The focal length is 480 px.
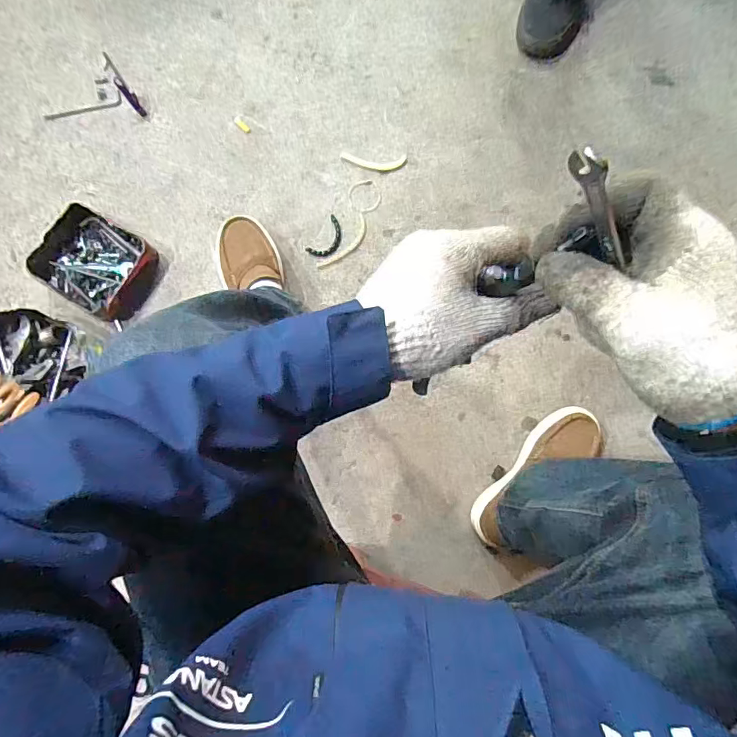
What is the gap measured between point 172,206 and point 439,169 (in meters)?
0.486

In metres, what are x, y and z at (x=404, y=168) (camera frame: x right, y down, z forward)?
(0.066, -0.368, 0.885)

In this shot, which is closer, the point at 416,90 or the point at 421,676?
the point at 421,676

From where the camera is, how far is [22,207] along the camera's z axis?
842 millimetres

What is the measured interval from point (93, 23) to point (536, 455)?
1.086 meters

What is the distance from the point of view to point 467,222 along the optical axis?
2.933 ft

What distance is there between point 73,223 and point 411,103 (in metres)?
0.634

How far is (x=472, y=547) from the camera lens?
0.827 meters

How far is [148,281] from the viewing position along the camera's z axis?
838 mm

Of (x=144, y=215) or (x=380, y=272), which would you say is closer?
(x=380, y=272)

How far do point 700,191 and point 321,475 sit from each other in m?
0.884

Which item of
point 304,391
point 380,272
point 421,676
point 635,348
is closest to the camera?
point 421,676

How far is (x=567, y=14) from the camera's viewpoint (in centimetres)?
85.8

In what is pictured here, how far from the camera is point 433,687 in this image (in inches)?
8.46

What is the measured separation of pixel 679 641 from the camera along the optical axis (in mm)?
357

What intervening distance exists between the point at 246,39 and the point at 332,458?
77.7 cm

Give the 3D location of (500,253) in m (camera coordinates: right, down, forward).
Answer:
(0.082, -0.072, 0.302)

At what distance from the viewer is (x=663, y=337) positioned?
23.8 cm

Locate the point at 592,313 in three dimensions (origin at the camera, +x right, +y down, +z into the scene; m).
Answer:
(0.119, -0.029, 0.255)

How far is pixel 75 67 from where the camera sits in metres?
0.851

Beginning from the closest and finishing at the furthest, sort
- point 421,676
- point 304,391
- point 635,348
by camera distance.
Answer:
point 421,676, point 635,348, point 304,391

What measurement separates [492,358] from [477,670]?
0.677 meters

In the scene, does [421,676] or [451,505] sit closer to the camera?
[421,676]
